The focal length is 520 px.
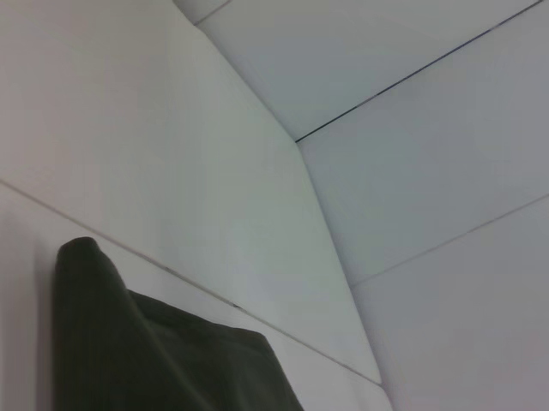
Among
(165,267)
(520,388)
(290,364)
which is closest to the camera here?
(165,267)

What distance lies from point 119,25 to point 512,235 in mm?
684

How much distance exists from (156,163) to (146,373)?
285 mm

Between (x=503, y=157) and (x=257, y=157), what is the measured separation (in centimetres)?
43.9

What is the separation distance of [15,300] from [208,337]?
17.9 centimetres

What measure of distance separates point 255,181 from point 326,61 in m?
0.384

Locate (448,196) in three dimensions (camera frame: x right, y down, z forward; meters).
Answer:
(0.328, -0.022, 0.959)

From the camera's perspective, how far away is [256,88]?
1.045 m

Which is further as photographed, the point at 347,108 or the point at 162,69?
the point at 347,108

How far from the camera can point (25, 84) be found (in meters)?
0.396

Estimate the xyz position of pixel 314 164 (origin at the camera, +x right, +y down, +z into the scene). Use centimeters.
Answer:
(10.1, -9.6, 114.6)

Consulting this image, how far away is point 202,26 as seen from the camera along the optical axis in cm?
91.9

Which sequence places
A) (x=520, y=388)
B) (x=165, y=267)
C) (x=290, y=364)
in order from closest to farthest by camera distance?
(x=165, y=267) → (x=290, y=364) → (x=520, y=388)

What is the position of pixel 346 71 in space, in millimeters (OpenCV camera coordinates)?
(158, -280, 1067)

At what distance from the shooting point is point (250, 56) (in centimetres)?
98.8

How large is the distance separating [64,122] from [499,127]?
0.797 meters

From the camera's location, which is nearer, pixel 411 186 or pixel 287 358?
pixel 287 358

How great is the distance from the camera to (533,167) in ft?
2.948

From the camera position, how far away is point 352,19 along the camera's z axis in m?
0.981

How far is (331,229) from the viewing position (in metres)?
1.063

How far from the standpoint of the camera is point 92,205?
39.6 cm

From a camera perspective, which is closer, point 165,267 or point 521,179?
point 165,267

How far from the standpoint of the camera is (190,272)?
48.0 centimetres
